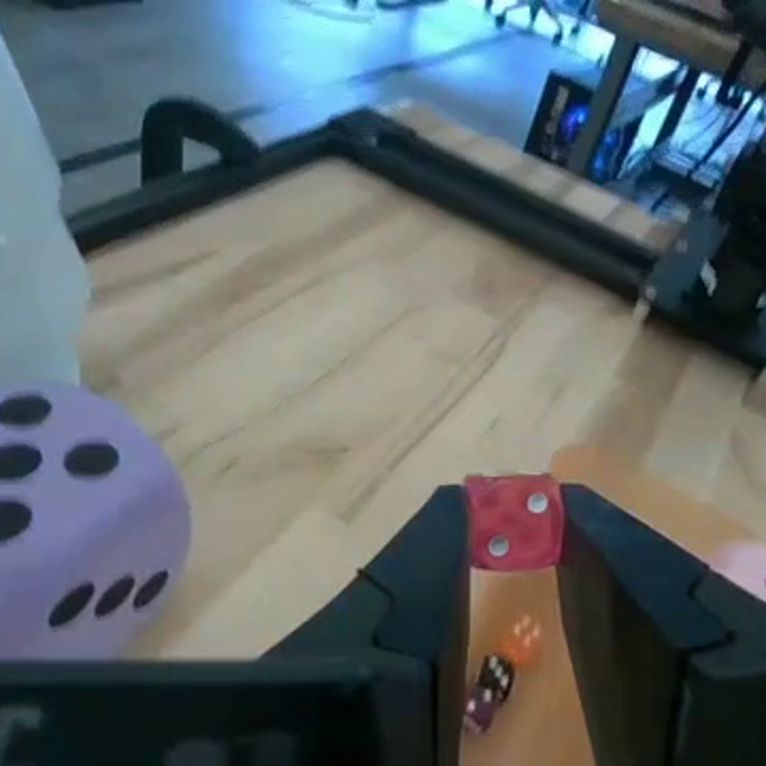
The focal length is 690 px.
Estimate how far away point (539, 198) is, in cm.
62.7
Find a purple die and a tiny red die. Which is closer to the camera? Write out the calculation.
Purple die: pixel (15, 503), depth ≈ 20.8 cm
Tiny red die: pixel (513, 501), depth ≈ 10.2 cm
Comparison: 10.2 < 20.8
Answer: tiny red die
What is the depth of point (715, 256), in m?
0.521
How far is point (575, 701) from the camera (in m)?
0.292
